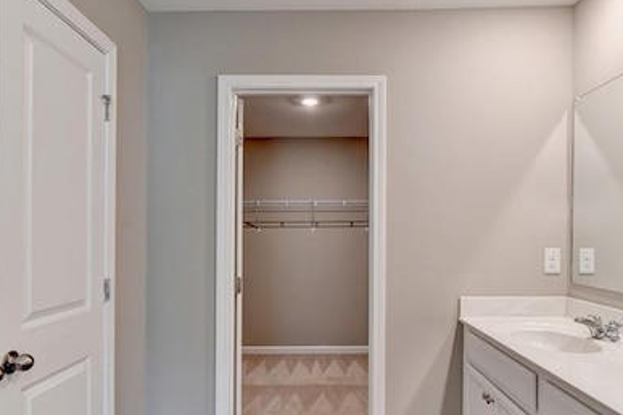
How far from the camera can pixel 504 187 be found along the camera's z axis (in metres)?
2.23

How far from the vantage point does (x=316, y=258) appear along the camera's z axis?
15.4ft

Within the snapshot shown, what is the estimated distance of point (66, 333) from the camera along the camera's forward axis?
1.45m

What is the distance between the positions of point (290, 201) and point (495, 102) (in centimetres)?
274

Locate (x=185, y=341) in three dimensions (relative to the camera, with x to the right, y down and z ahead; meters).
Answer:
(-0.65, 0.69, 2.14)

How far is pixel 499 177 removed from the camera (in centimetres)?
223

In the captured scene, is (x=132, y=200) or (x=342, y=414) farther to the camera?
(x=342, y=414)

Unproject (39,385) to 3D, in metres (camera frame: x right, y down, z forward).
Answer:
(-0.87, 0.57, 1.31)

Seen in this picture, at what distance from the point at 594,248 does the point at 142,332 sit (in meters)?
2.19

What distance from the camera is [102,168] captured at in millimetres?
1708

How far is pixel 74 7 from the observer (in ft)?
5.12

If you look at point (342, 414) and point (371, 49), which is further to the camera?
point (342, 414)

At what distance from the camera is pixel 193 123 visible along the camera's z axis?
7.24ft

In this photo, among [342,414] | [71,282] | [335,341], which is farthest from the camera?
[335,341]

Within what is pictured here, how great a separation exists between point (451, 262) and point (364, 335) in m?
2.77

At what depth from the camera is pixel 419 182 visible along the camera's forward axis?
87.6 inches

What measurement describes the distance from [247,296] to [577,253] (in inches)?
131

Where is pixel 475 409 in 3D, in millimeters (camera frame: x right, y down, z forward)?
(759, 944, 1993)

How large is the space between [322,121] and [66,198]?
2907 mm

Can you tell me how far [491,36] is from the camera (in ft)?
7.42

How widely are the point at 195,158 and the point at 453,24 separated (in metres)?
1.47

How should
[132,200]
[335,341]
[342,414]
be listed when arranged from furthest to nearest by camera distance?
[335,341], [342,414], [132,200]

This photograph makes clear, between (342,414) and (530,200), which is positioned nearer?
(530,200)
